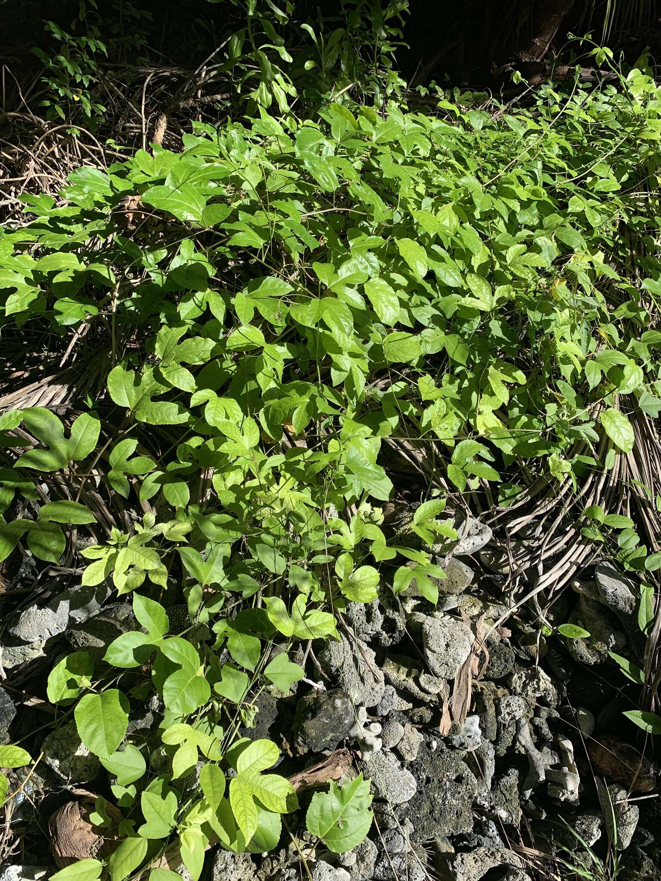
is the gray volcanic rock at <442, 794> thinner than 0.059 m across
Write 1 for yes and 0 for no.
Answer: 0
From where this photo was taken, how far away is the green leaf at <258, 787>? [m] Digits only.
Answer: 0.969
